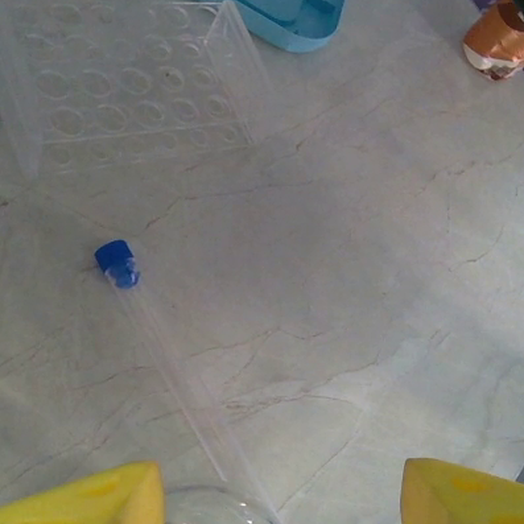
if the hand moves 7 centimetres straight ahead, does it still fall short of the capped tube at [181, 382] Yep.
